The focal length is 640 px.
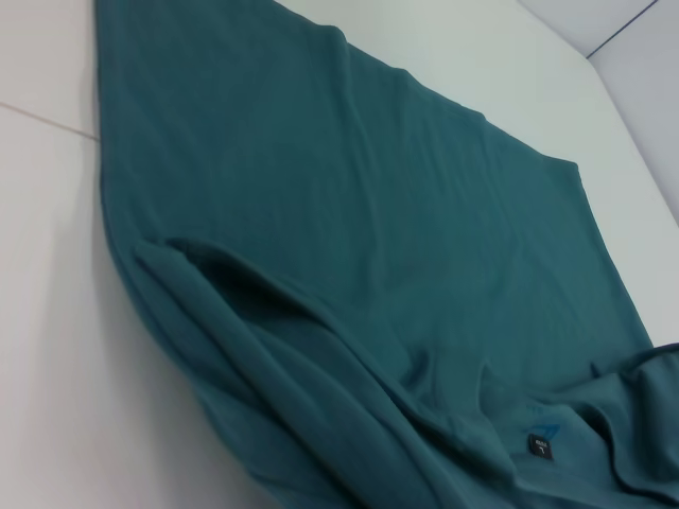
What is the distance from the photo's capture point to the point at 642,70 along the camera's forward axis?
3.272ft

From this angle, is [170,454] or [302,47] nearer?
[170,454]

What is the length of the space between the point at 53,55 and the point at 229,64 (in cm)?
11.0

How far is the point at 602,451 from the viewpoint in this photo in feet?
1.390

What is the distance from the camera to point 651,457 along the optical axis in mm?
444

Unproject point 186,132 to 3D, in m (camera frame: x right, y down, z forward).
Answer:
(-0.076, -0.066, 0.338)

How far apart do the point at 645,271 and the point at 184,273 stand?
0.600 metres

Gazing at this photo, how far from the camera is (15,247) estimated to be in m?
0.249

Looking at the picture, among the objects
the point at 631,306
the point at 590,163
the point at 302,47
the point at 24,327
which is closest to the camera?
the point at 24,327

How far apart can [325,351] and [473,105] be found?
16.20 inches

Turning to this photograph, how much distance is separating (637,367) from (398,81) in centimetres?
29.7

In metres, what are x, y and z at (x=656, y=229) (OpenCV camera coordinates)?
(0.407, -0.037, 0.822)

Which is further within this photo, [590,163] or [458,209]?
[590,163]

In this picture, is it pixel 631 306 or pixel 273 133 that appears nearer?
pixel 273 133

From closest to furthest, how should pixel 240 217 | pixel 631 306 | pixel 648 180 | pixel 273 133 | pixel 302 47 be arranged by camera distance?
pixel 240 217 → pixel 273 133 → pixel 302 47 → pixel 631 306 → pixel 648 180

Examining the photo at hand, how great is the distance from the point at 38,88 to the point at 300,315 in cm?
15.9

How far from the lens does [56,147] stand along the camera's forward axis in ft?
0.941

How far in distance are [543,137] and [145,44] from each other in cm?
49.9

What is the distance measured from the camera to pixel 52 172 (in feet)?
0.914

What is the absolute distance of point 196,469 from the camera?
0.818ft

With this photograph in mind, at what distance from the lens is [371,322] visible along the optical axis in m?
0.356

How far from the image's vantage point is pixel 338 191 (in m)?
0.401

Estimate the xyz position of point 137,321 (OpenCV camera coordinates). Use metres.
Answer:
(-0.080, 0.026, 0.267)
